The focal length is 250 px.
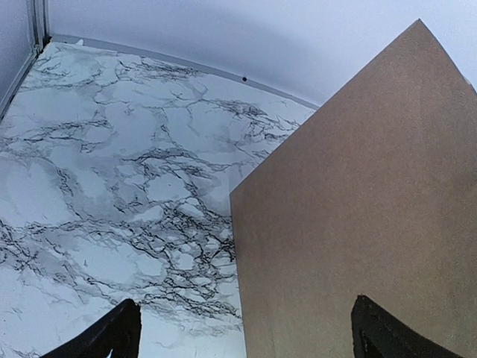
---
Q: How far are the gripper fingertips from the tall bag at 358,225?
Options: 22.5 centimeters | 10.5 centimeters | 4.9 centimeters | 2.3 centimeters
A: 10.5 centimeters
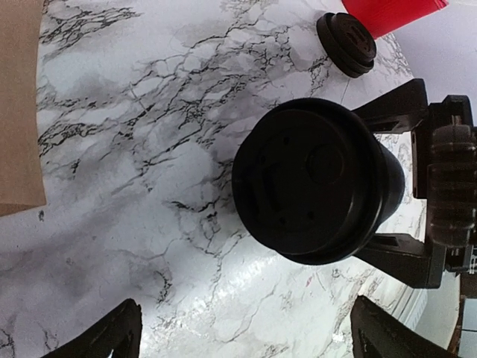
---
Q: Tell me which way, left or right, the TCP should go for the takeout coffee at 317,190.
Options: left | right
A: right
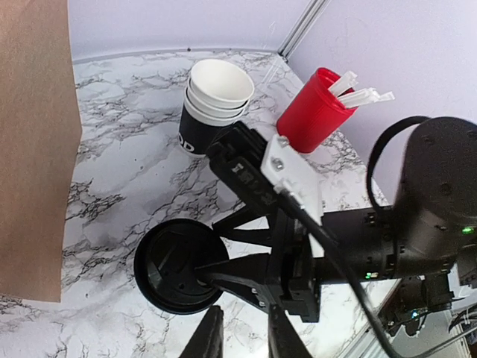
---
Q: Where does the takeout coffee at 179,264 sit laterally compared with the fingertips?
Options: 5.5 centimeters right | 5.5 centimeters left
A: 5.5 centimeters left
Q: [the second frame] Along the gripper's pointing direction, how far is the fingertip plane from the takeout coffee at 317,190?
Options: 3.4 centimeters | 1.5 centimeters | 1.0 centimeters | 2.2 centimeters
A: 3.4 centimeters
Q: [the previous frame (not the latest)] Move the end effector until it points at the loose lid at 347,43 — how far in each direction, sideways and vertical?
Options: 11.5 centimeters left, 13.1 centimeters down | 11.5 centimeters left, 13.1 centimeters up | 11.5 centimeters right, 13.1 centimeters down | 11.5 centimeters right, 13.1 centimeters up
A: 11.5 centimeters right, 13.1 centimeters up
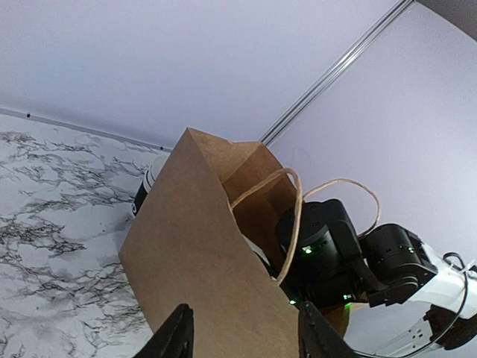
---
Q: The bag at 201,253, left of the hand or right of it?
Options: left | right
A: left
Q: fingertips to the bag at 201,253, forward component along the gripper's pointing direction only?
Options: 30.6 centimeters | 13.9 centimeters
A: 13.9 centimeters
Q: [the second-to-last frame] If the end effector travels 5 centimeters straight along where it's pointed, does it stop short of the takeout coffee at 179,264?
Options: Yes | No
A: Yes
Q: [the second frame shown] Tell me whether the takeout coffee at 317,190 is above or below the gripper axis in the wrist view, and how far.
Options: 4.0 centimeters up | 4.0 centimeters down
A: 4.0 centimeters up
